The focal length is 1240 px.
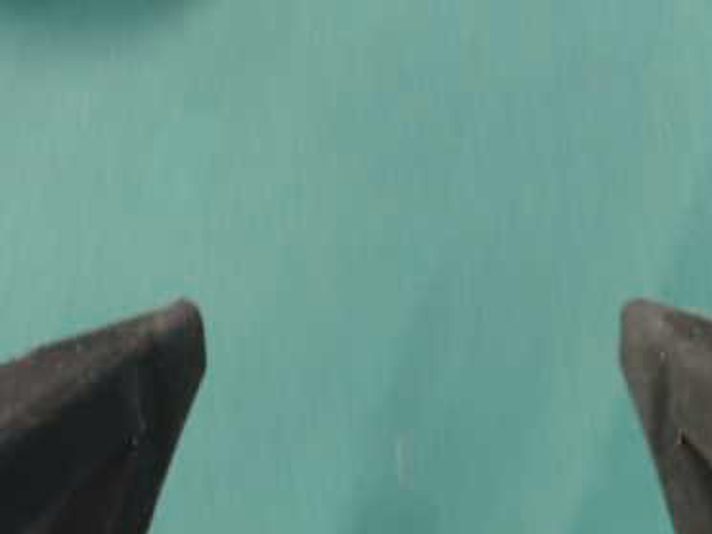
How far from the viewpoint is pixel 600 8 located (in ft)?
0.755

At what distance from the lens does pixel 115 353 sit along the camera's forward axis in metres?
0.129

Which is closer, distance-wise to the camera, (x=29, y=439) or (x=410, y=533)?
(x=29, y=439)

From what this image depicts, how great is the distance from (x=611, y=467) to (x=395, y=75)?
79mm

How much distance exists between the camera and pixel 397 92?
0.735 ft

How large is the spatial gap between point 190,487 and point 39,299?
0.133 ft

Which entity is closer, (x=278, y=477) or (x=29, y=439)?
(x=29, y=439)

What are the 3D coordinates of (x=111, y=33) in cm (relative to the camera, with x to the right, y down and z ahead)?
(-4.3, -4.1, 22.3)

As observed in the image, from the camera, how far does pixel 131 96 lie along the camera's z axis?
0.725 ft

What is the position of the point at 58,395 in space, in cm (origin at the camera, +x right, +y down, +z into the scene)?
(-2.7, 1.2, 11.5)

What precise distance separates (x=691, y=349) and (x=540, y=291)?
93 mm

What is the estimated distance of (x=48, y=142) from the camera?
218 millimetres

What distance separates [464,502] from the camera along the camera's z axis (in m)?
0.208

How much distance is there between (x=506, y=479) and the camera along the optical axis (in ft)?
0.687

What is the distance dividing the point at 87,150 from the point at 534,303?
82 millimetres

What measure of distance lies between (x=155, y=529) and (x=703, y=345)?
0.359ft

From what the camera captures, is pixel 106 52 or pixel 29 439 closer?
pixel 29 439

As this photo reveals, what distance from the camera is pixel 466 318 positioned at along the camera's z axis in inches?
8.47

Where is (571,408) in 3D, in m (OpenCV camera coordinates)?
(0.037, 0.024, 0.213)

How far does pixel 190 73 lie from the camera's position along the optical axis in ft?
0.730

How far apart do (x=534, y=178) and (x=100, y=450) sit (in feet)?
0.388
